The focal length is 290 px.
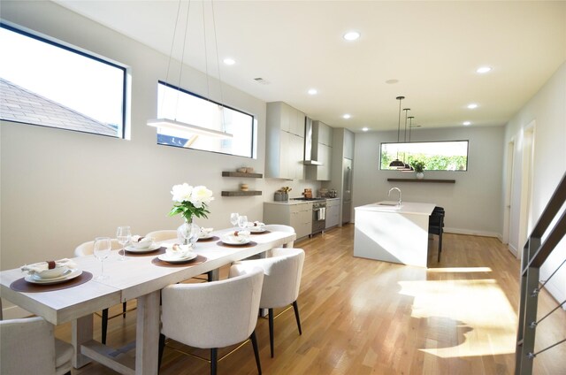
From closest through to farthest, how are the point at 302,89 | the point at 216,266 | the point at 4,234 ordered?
the point at 216,266
the point at 4,234
the point at 302,89

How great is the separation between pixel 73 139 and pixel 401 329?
3684 millimetres

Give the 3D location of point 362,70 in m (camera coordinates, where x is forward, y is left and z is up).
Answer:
(4.15, -1.12, 1.66)

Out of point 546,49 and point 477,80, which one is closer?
point 546,49

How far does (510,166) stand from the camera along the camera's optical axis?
672 centimetres

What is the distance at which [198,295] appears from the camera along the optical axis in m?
1.65

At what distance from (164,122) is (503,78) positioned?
15.3 ft

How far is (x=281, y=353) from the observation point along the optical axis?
2.29m

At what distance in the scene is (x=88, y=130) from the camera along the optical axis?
3.13m

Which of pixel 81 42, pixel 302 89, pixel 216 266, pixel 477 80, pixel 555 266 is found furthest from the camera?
pixel 302 89

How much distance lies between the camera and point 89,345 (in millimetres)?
2070

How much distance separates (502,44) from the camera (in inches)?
128

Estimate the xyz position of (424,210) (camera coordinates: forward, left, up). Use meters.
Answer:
(5.24, -2.52, -0.40)

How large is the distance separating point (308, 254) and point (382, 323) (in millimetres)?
2636

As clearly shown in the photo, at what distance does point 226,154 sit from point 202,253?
305 centimetres

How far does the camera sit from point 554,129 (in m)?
3.78

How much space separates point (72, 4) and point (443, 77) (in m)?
4.60

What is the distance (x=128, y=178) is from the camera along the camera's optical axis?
347 cm

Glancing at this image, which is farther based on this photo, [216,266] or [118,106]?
[118,106]

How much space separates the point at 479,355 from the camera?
2.32 m

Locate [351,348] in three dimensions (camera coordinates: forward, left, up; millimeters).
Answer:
(2395, -559, -1310)

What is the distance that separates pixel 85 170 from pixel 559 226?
3.68 meters
